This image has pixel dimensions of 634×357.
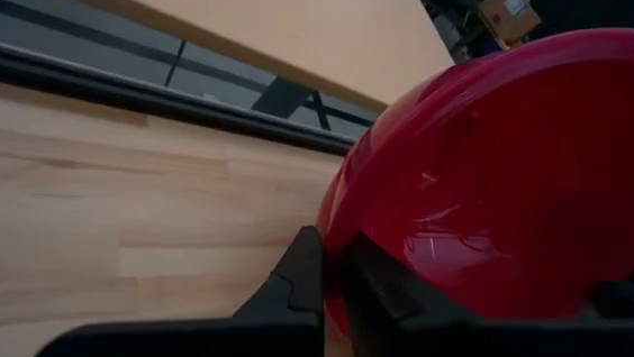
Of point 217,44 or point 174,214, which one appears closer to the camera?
point 174,214

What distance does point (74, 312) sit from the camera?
231mm

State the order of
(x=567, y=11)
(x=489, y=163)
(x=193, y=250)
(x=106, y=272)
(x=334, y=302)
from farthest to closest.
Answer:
1. (x=567, y=11)
2. (x=193, y=250)
3. (x=106, y=272)
4. (x=489, y=163)
5. (x=334, y=302)

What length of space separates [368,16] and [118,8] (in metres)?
0.512

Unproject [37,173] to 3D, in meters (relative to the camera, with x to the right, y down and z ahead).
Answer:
(-0.203, -0.004, 0.257)

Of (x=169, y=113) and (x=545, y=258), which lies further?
(x=169, y=113)

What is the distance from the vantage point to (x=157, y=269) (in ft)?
0.913

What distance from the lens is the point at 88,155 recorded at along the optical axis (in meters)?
0.287

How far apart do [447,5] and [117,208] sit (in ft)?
12.142

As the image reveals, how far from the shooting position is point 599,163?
12.6 cm

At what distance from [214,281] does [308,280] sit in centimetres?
25.7

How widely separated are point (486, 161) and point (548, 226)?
37mm

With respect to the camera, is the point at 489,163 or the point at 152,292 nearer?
the point at 489,163

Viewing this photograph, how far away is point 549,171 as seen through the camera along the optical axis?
13.1 cm

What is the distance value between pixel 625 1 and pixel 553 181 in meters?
4.444

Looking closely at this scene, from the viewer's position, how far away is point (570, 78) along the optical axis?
110 mm

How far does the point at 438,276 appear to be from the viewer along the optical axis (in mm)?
141

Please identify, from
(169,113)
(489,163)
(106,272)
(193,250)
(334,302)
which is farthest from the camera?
(169,113)

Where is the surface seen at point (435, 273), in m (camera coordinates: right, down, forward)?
(0.046, 0.037, 0.141)

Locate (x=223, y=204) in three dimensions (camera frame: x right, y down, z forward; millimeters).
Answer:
(-90, 25, 346)

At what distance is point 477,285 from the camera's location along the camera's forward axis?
0.144m

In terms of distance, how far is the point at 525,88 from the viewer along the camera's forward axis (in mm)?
115

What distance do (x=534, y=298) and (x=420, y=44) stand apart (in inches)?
33.08
